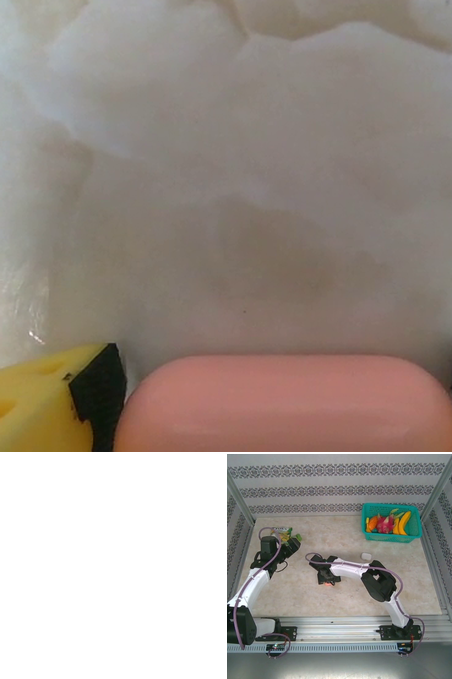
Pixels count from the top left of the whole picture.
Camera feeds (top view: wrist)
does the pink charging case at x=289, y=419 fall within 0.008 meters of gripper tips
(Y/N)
N

